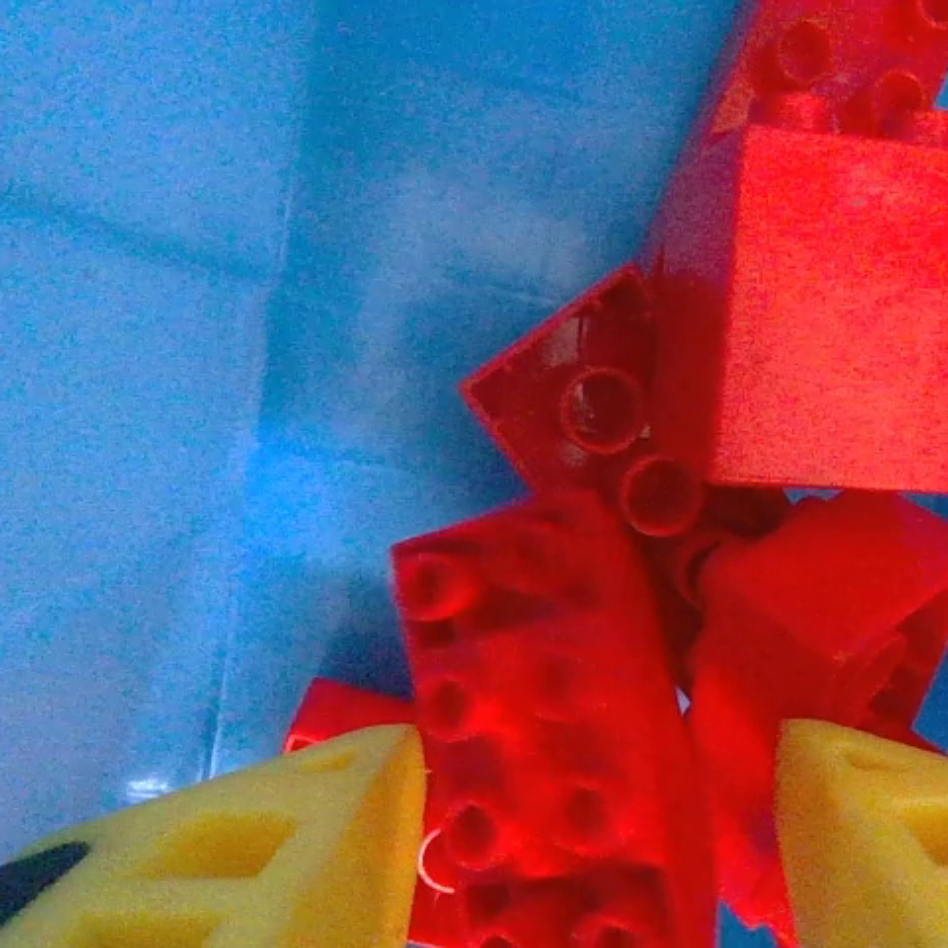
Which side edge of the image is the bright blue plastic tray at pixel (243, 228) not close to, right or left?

Right

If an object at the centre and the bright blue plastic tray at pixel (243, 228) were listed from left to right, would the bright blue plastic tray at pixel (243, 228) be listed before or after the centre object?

Before

